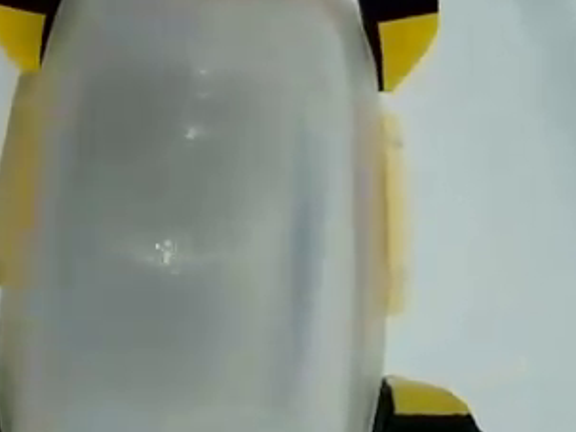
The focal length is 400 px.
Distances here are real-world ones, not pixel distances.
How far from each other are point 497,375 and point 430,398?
0.17m

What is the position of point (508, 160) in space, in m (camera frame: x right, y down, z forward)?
(0.156, -0.035, 0.250)

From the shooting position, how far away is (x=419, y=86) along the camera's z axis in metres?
0.23

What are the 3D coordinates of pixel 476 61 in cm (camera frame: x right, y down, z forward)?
(14.6, -10.8, 26.1)

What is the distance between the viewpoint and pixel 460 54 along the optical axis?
0.26 meters

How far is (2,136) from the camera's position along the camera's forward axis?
150 mm

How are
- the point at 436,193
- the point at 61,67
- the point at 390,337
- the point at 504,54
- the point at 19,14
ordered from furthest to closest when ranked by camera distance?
the point at 504,54 → the point at 436,193 → the point at 390,337 → the point at 61,67 → the point at 19,14

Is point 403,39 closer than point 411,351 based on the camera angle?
Yes

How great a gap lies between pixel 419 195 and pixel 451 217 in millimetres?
26

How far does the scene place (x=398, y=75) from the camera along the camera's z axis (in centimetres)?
12.8

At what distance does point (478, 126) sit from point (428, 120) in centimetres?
4.6

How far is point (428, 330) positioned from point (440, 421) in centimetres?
12.8

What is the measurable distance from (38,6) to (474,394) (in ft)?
0.90

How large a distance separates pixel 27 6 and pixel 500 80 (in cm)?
30.3

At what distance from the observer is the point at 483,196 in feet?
0.77

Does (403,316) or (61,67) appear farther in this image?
(403,316)

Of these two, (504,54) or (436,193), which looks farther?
(504,54)

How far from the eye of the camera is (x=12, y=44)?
9.8 cm

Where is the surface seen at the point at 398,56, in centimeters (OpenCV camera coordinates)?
(3.8, -4.9, 11.9)

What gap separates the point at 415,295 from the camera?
0.665 feet

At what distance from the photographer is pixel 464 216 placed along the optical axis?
0.23 metres

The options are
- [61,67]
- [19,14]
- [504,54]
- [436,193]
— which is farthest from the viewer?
[504,54]

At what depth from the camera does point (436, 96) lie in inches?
9.30
